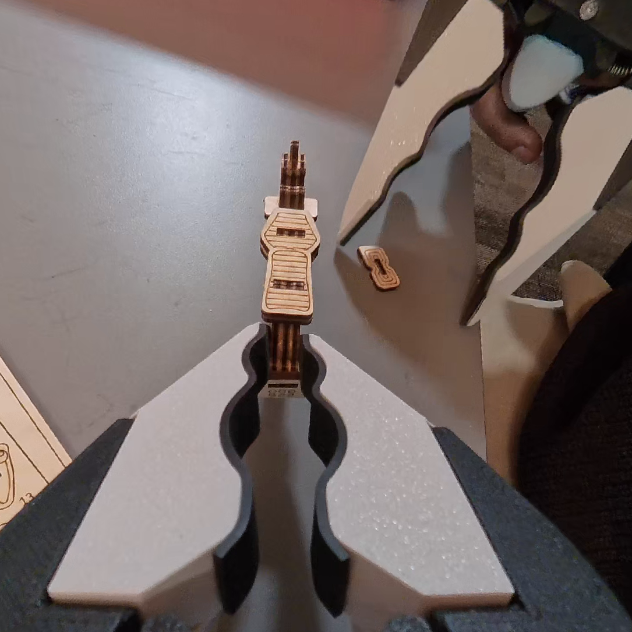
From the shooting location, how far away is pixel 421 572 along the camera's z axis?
0.063 metres

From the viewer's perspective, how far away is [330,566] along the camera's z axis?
0.226ft

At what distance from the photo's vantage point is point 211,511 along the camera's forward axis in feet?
0.235

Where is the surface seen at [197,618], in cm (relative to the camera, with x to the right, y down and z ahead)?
(-1.8, 4.5, 6.3)

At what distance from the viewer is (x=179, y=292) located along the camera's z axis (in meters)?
0.189

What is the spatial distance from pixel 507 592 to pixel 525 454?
0.696 feet

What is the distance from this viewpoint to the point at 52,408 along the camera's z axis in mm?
150

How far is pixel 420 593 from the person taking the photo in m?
0.060

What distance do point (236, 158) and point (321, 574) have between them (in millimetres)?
206

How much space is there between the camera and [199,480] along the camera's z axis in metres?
0.077

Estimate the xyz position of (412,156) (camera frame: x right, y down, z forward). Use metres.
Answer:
(0.038, -0.063, 0.204)

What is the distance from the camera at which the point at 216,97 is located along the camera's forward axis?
25.6cm

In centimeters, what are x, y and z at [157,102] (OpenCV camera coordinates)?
(-7.9, -10.1, 24.1)

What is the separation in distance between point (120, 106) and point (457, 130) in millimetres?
193

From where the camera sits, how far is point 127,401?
0.159m
